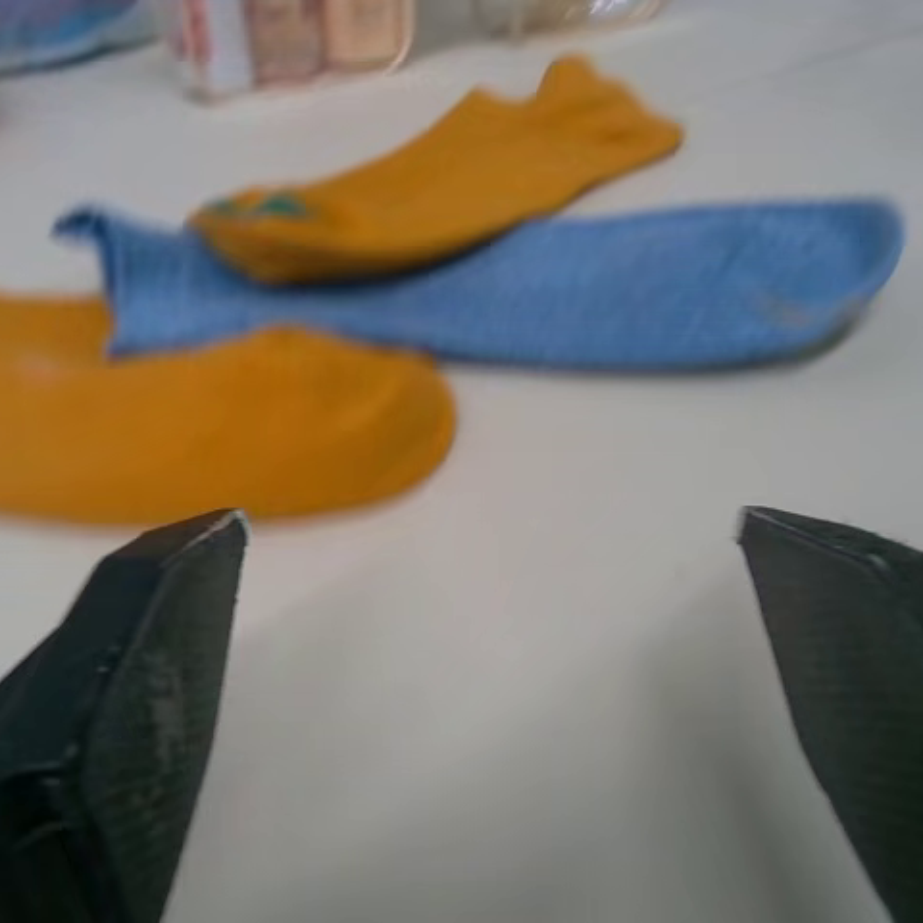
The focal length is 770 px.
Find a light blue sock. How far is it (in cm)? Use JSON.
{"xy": [712, 287], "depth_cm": 18.9}
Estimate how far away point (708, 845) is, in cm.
9.2
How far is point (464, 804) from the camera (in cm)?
10.2
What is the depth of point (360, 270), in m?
0.205
